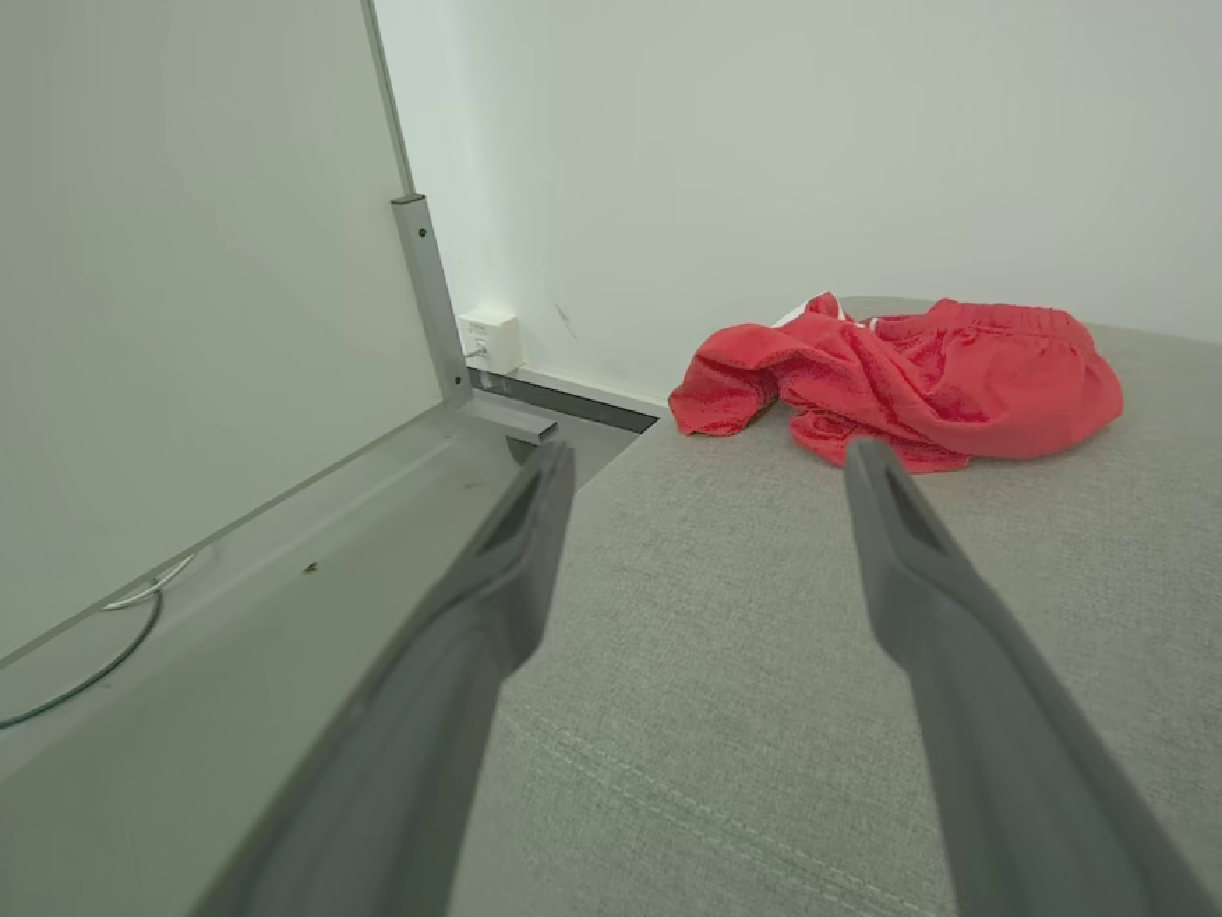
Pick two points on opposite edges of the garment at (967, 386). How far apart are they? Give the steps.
Real size ≈ 24.3 cm
Edges: (686, 373), (1121, 394)
Size in pixels = √((1121 − 686)² + (394 − 373)²) = 436 px
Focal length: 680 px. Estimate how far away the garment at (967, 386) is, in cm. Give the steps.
Distance = focal length × real size ÷ size in pixels = 680 × 24.3 ÷ 436 = 37.9 cm
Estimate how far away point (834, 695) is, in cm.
27.0
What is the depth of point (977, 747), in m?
0.065
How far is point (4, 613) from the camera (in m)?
0.612
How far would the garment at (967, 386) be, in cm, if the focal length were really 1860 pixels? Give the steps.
Distance = focal length × real size ÷ size in pixels = 1860 × 24.3 ÷ 436 = 103.7 cm
